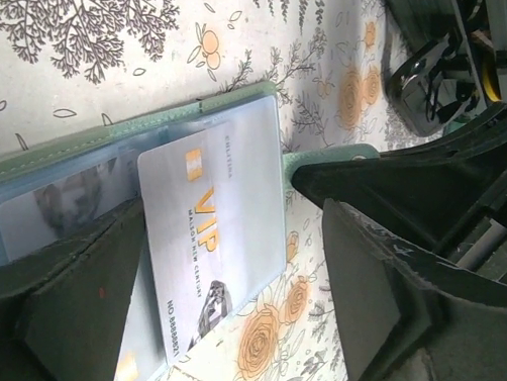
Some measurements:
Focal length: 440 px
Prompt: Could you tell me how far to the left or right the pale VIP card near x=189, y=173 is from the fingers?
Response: left: 0.7 inches

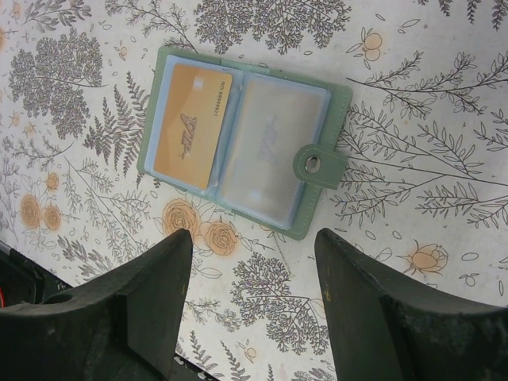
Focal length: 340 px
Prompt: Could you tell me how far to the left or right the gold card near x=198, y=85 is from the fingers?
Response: left: 1.6 inches

